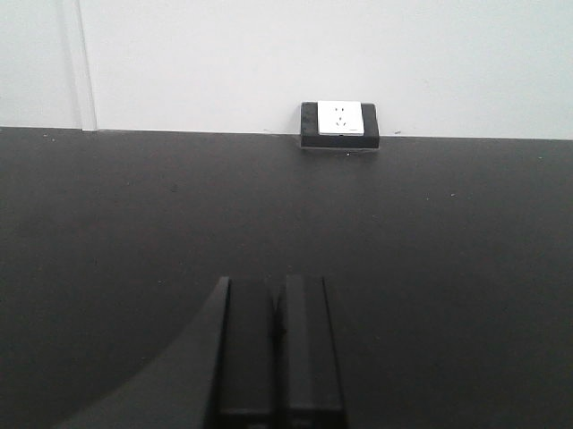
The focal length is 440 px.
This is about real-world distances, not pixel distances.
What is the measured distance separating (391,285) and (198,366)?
1.227ft

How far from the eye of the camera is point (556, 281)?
0.443 metres

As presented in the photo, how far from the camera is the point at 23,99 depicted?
2.849 ft

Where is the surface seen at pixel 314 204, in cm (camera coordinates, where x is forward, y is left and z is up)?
(59.4, -5.0, -1.2)

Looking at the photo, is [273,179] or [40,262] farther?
[273,179]

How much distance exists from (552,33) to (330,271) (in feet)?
2.236

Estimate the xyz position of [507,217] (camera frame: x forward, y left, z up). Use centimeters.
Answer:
(57.0, -29.3, -2.9)

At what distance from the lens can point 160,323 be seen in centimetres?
36.9

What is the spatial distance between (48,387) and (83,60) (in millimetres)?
687

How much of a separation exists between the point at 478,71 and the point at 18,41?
856 millimetres

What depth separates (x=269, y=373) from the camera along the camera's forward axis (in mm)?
83

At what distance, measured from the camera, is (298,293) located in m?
0.104

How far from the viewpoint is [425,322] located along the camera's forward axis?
1.250 ft

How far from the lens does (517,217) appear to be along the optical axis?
22.46 inches

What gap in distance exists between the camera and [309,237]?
510 mm

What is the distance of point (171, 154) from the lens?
766 millimetres

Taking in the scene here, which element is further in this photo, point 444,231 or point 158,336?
point 444,231

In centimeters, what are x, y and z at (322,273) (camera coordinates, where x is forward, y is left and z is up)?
(44.3, -4.5, -7.9)

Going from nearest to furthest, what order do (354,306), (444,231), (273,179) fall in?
(354,306) → (444,231) → (273,179)

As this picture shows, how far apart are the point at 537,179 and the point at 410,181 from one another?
204mm

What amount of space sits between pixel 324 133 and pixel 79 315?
54.6 centimetres

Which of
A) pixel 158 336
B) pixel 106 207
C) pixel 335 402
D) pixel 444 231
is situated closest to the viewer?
pixel 335 402

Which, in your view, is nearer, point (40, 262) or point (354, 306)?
point (354, 306)
